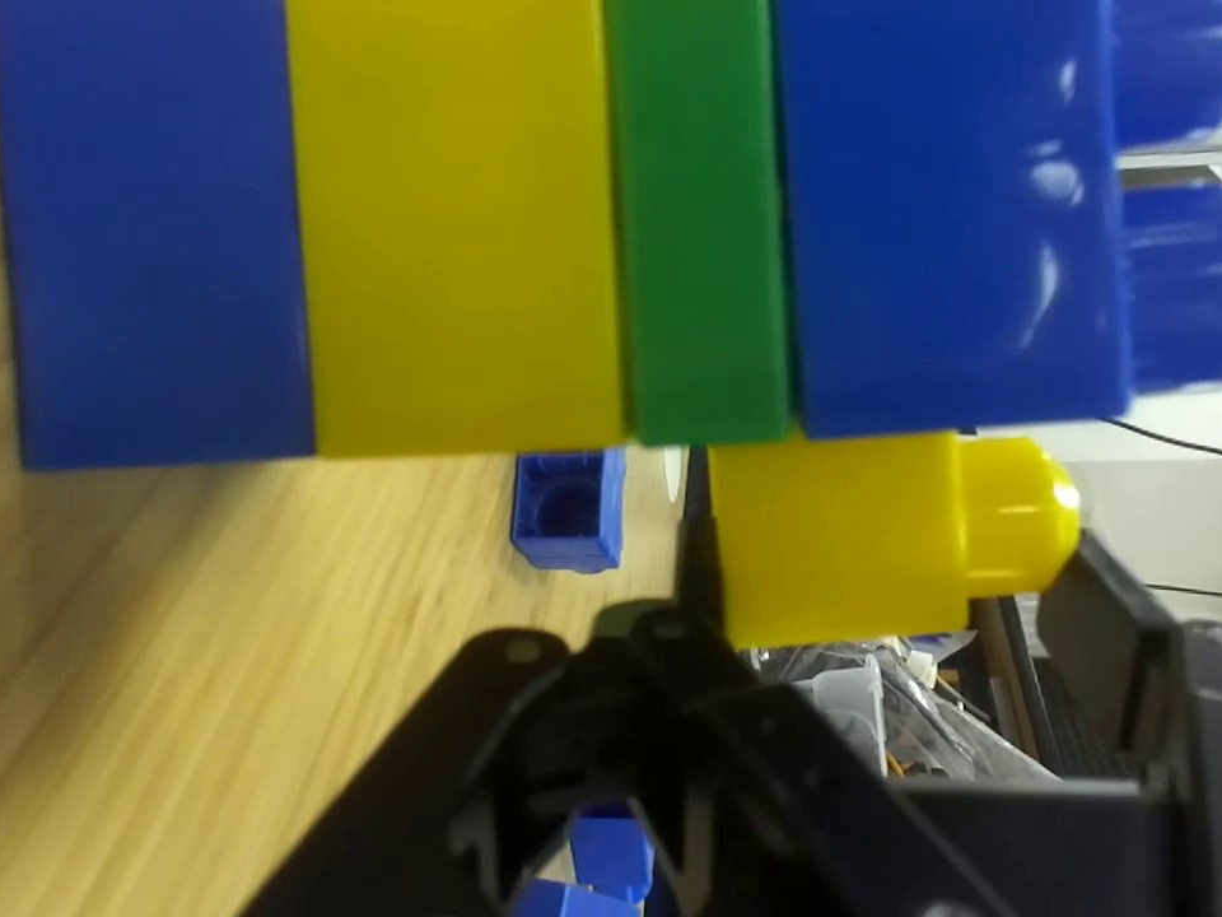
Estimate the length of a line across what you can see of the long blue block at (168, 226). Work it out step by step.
Physical size ≈ 3.5 cm
Edge pixels: (6, 238), (297, 217)
Apparent size = √((297 − 6)² + (238 − 217)²) = 292 px
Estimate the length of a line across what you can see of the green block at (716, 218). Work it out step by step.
Physical size ≈ 1.9 cm
Edge pixels: (620, 224), (780, 215)
Apparent size = √((780 − 620)² + (224 − 215)²) = 160 px
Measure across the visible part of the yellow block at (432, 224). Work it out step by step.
Physical size ≈ 3.9 cm
Edge pixels: (303, 232), (612, 214)
Apparent size = √((612 − 303)² + (232 − 214)²) = 310 px
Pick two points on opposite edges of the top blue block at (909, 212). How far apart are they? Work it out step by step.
Physical size ≈ 3.7 cm
Edge pixels: (790, 220), (1118, 200)
Apparent size = √((1118 − 790)² + (220 − 200)²) = 329 px
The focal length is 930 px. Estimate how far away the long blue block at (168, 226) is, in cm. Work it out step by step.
Distance = focal length × physical size ÷ apparent size = 930 × 3.5 ÷ 292 = 11.1 cm
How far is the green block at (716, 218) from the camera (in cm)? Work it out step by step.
Distance = focal length × physical size ÷ apparent size = 930 × 1.9 ÷ 160 = 11.0 cm
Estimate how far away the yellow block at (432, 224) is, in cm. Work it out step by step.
Distance = focal length × physical size ÷ apparent size = 930 × 3.9 ÷ 310 = 11.7 cm
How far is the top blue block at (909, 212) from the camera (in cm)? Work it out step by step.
Distance = focal length × physical size ÷ apparent size = 930 × 3.7 ÷ 329 = 10.5 cm
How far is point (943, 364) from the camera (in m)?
0.111
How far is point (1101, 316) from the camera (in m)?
0.109
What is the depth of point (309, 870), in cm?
8.1
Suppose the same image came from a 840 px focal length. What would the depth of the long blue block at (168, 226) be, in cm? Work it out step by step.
Distance = focal length × physical size ÷ apparent size = 840 × 3.5 ÷ 292 = 10.1 cm
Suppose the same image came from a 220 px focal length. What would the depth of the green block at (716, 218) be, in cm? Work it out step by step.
Distance = focal length × physical size ÷ apparent size = 220 × 1.9 ÷ 160 = 2.6 cm
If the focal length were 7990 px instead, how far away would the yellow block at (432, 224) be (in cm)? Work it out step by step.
Distance = focal length × physical size ÷ apparent size = 7990 × 3.9 ÷ 310 = 100.5 cm
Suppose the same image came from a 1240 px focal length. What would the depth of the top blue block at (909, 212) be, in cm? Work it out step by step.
Distance = focal length × physical size ÷ apparent size = 1240 × 3.7 ÷ 329 = 13.9 cm
